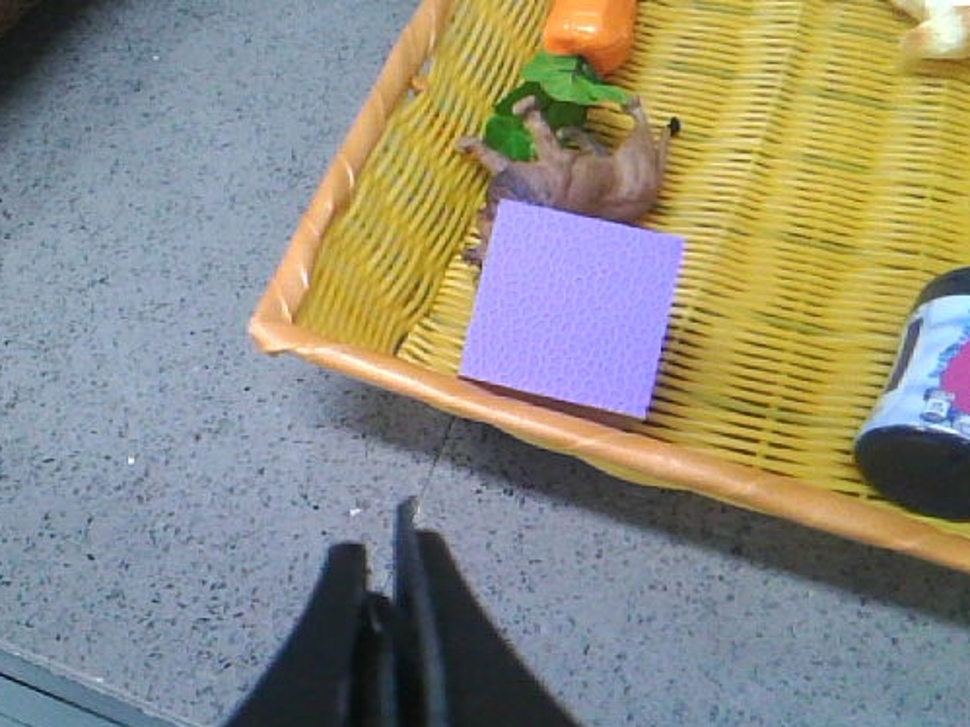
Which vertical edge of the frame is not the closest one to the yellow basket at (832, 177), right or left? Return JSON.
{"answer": "left"}
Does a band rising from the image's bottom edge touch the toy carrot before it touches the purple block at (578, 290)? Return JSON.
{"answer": "no"}
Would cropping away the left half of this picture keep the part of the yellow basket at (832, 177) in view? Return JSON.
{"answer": "yes"}
